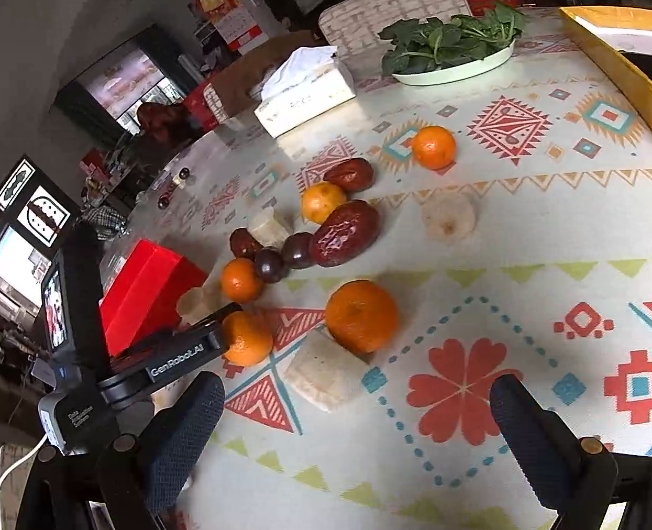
Point 595,127 is how far from the camera in mm? Roughly is fine. Tell me briefly. Its depth is about 162 mm.
I'd like the distance from the camera to the orange at 361,315. Give it in mm. Roughly is fine. Tell me briefly. It's about 150 mm away.
camera to the pale block at 327,373 distance pls
Give it in mm. Roughly is fine. Tell me briefly. 140 mm or so.
I'd like the distance from the camera to point 581,326. Give it in mm. Roughly is fine. Tell me briefly. Roughly 110 mm.
Camera-wise, point 504,353 or point 161,268, which is closer? Tell me briefly. point 504,353
Camera-to-point 184,55 range in mm? Roughly is fine. Tell me briefly. 5308 mm or so.
Between point 587,368 and point 367,268, how much farther out is the latter in mm? Roughly is fine. Tell me briefly. By about 107 mm.
